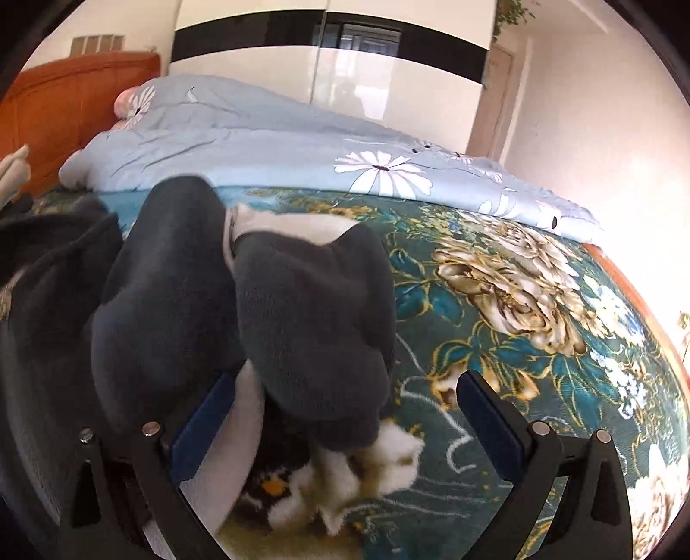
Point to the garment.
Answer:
(280,310)

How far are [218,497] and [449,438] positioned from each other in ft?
0.455

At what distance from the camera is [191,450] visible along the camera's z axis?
66mm

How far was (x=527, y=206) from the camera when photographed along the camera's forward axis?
47.1 cm

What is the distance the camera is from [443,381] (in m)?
0.176

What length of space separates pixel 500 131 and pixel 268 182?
3.324 meters

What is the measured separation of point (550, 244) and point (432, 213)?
30.7cm

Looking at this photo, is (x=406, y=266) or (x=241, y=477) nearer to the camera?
(x=241, y=477)

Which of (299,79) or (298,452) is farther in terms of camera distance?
(299,79)

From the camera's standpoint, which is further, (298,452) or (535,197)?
(535,197)

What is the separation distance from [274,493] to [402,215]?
1.292 feet

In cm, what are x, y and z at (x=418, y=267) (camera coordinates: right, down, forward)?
(8.4, -3.3, 28.7)

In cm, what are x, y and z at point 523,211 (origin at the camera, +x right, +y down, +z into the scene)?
(40.0, -19.0, 47.0)

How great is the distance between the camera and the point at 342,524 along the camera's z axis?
0.322ft

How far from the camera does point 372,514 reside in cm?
10.3

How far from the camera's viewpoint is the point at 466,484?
4.58 inches

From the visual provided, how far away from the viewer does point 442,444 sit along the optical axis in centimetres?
13.8

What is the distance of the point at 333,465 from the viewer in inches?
4.90
